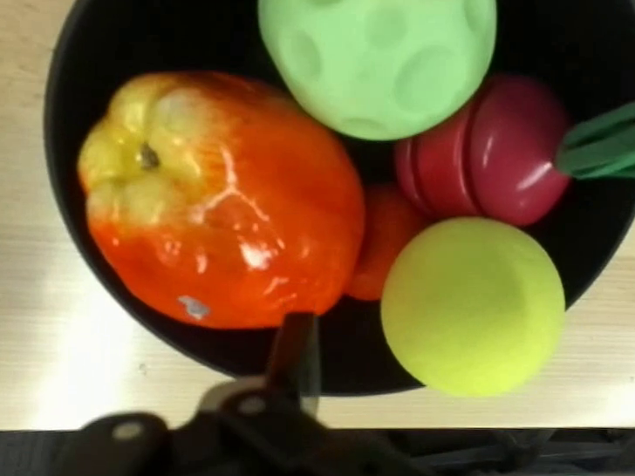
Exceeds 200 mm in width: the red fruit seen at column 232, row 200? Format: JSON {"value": false}
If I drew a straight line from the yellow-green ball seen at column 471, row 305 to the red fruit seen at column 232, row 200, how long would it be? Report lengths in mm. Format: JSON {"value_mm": 75}
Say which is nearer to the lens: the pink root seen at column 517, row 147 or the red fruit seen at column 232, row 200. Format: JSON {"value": "red fruit"}
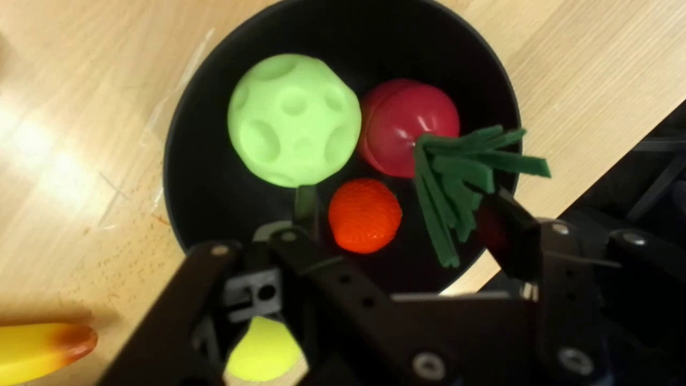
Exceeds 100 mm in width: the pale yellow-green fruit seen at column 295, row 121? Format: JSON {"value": false}
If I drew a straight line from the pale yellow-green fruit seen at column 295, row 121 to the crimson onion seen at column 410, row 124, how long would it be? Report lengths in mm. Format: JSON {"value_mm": 55}
